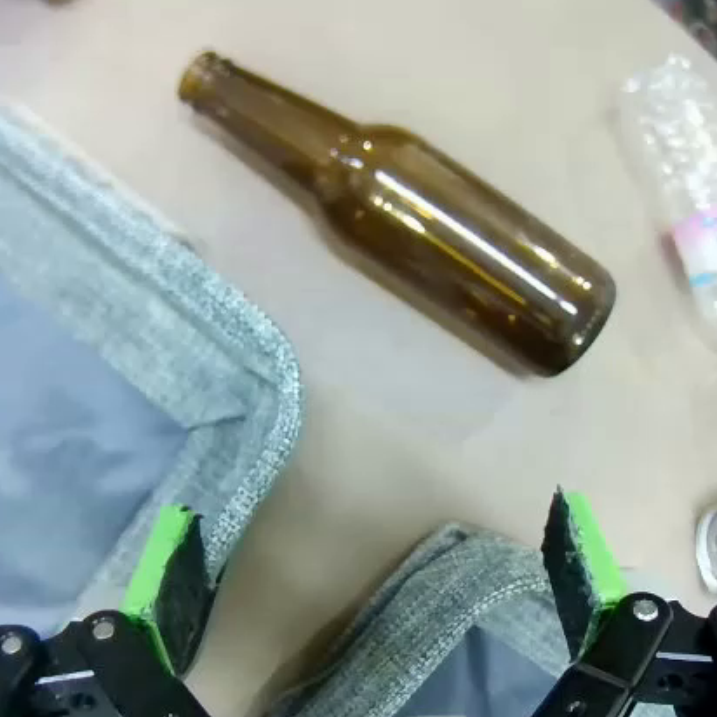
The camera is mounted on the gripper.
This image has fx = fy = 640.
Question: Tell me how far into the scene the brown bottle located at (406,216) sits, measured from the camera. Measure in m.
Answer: 0.230 metres

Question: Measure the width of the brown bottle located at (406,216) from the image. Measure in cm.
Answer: 4.9 centimetres

